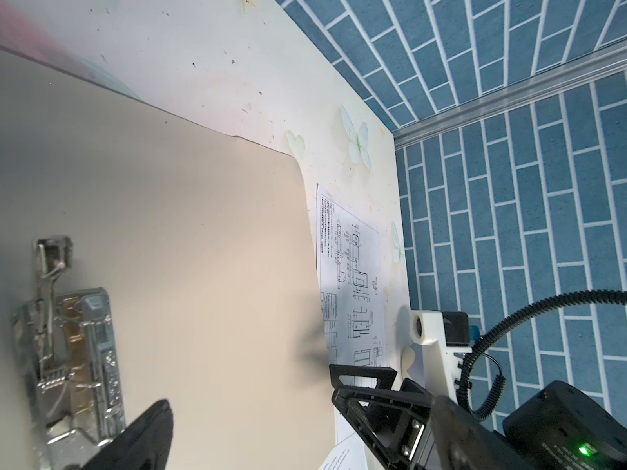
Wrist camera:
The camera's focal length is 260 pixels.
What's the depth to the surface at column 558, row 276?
roughly 0.521 metres
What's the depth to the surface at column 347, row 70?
roughly 0.477 metres
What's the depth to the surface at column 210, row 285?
roughly 0.187 metres
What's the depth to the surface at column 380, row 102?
roughly 0.575 metres
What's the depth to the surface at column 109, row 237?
roughly 0.140 metres
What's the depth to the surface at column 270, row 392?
roughly 0.220 metres
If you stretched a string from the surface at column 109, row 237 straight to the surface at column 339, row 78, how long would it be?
roughly 0.403 metres
